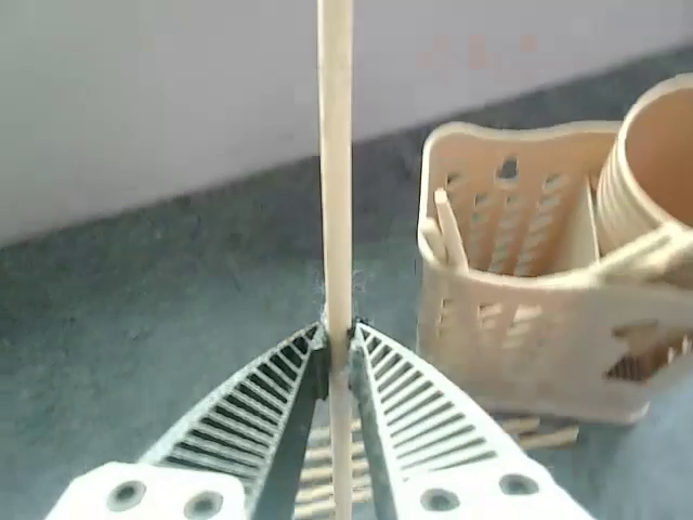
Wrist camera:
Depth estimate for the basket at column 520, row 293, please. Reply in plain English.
It's roughly 7.6 inches from the lens.
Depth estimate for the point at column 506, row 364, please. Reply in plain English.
It's roughly 10.3 inches from the lens.
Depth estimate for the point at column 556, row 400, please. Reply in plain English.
It's roughly 11.7 inches from the lens.
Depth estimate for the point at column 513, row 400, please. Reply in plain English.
It's roughly 12.0 inches from the lens.
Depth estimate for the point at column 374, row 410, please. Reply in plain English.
It's roughly 3.8 inches from the lens.
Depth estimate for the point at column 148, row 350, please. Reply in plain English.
It's roughly 14.0 inches from the lens.
